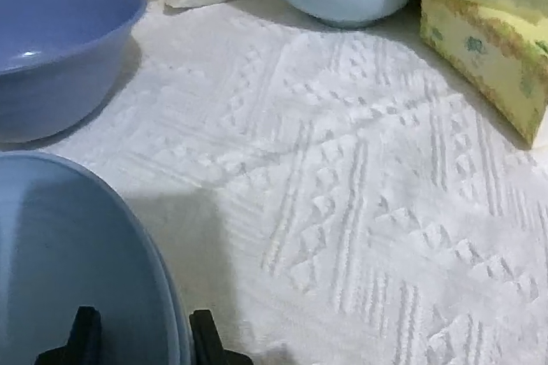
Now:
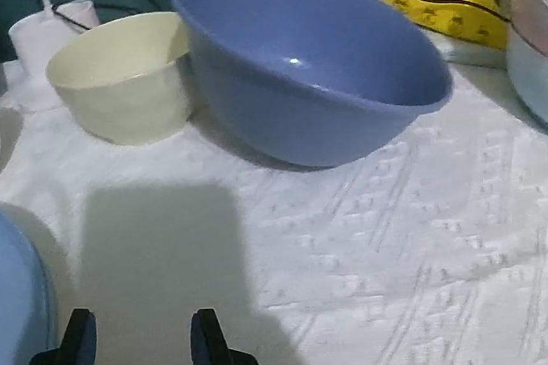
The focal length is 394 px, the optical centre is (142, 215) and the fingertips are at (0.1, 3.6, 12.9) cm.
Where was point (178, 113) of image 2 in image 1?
out of view
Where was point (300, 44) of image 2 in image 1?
[18, 36]
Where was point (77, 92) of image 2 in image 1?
out of view
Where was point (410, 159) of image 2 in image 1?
[148, 103]
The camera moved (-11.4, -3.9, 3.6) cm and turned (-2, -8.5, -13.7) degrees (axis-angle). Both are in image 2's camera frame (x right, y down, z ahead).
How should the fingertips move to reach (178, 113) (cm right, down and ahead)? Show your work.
Same point in image 1: out of view, so can't triangulate
Depth ≈ 26.5 cm
Right of the camera ≈ 2.5 cm
Down from the camera ≈ -7.0 cm
From the fingertips = (right, down, depth) - fingertips = (2.5, -7.0, 26.5) - (0.1, 3.6, 12.9) = (2.4, -10.6, 13.6) cm
Would the fingertips close on that exact spot? no
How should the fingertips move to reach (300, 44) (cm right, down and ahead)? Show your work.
Same point in image 1: (18, 36)
Lens distortion: too large to triangulate
Depth ≈ 24.7 cm
Right of the camera ≈ 11.3 cm
Down from the camera ≈ -12.3 cm
From the fingertips = (right, down, depth) - fingertips = (11.3, -12.3, 24.7) - (0.1, 3.6, 12.9) = (11.2, -15.9, 11.8) cm
Would the fingertips close on that exact spot? no
